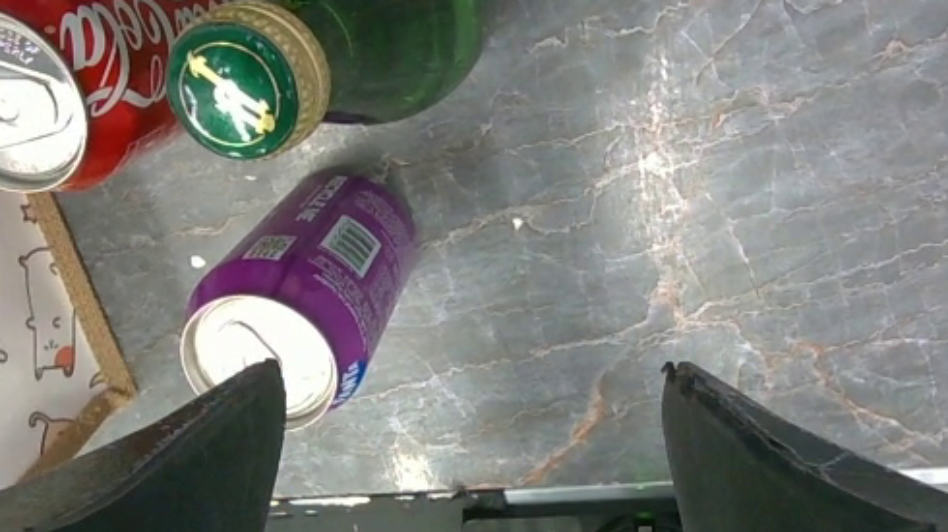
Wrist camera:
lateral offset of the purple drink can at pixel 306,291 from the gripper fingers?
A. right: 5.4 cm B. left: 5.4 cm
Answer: B.
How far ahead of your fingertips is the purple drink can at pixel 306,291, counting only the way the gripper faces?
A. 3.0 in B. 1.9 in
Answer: A.
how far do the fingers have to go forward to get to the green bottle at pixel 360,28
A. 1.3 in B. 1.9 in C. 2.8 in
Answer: C.
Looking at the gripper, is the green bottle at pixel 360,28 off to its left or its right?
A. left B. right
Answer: A.
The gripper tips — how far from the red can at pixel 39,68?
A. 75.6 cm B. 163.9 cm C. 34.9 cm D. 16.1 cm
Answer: D.
